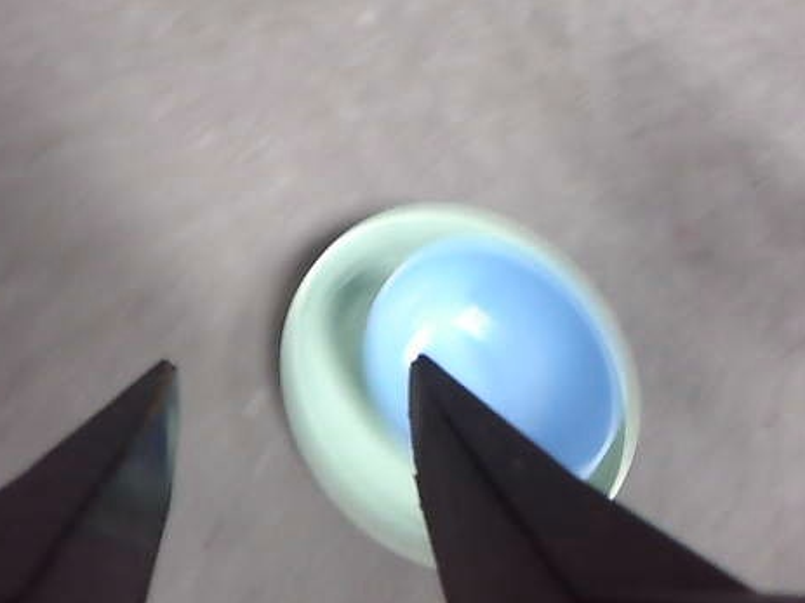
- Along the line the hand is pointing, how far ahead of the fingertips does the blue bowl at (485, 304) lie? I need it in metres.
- Roughly 0.305 m.
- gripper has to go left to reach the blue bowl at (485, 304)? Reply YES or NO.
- NO
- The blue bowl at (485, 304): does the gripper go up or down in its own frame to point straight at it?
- For pointing at the blue bowl at (485, 304), the required vertical shift in the gripper's frame is down.
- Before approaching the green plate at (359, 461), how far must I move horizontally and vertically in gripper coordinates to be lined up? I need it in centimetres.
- It's 3.2 cm to the right and 20.7 cm down in the gripper's frame.
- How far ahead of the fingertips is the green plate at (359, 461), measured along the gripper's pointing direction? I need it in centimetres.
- Roughly 23.5 cm ahead of the tips.
